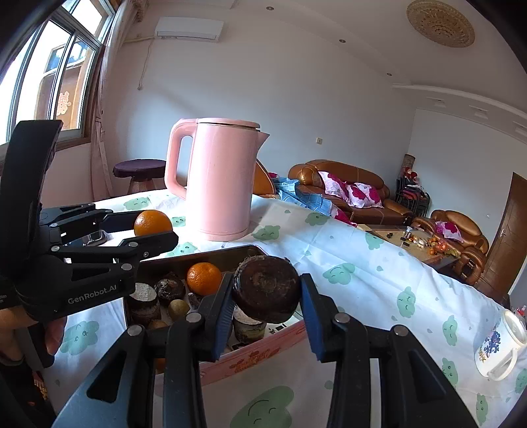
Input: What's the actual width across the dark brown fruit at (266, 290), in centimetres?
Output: About 3.7 cm, judging by the image.
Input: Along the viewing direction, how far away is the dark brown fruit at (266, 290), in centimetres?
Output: 10.3 cm from the camera.
